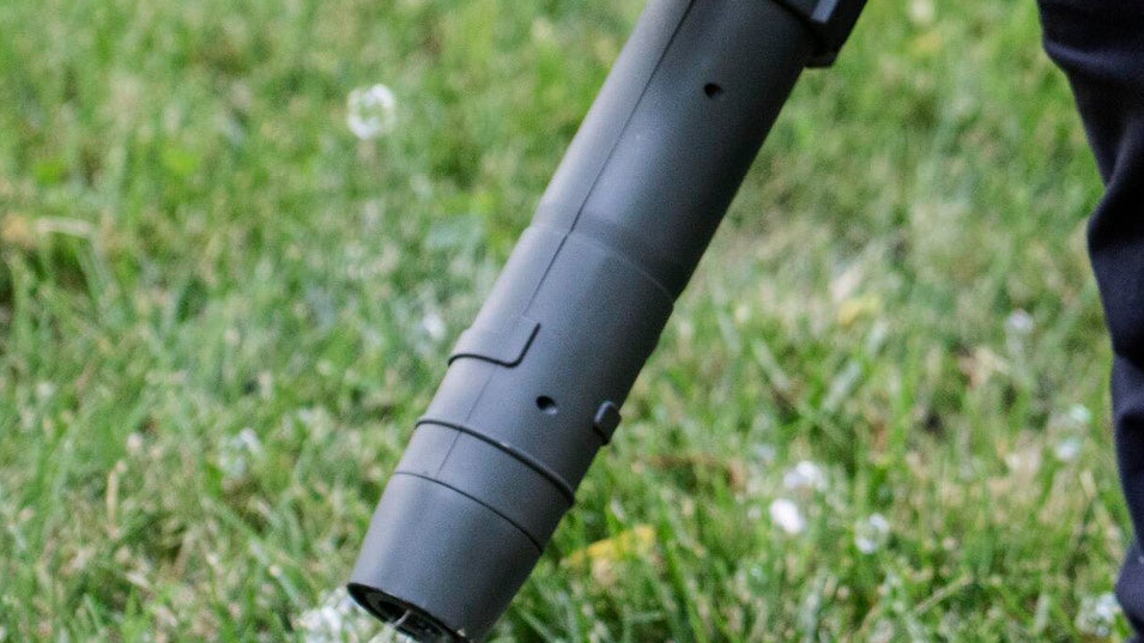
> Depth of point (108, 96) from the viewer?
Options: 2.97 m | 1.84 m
1.84 m
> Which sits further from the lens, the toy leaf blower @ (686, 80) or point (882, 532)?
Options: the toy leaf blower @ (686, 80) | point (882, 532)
point (882, 532)
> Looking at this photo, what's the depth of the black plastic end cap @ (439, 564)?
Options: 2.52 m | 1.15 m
1.15 m
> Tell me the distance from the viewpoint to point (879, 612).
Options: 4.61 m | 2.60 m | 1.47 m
1.47 m
